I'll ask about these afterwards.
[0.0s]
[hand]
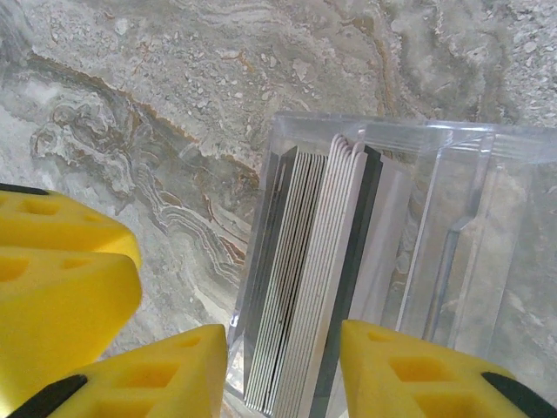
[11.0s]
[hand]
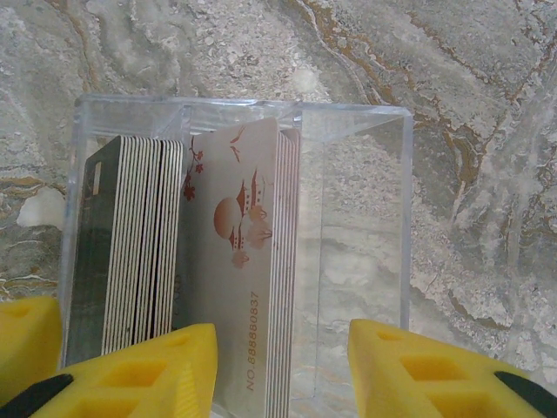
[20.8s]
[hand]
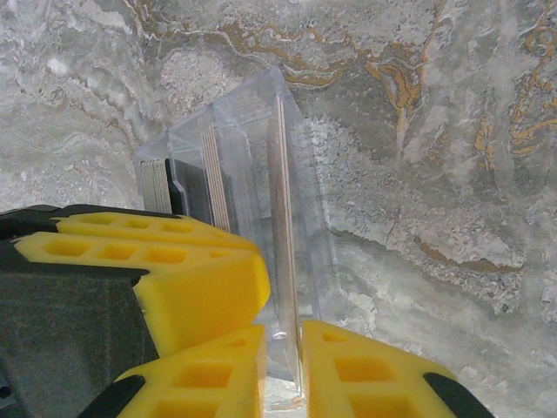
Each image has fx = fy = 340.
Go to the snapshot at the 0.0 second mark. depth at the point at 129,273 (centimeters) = 8.9
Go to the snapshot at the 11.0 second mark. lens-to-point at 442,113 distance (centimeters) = 17.6
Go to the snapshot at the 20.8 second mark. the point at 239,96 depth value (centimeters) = 18.6
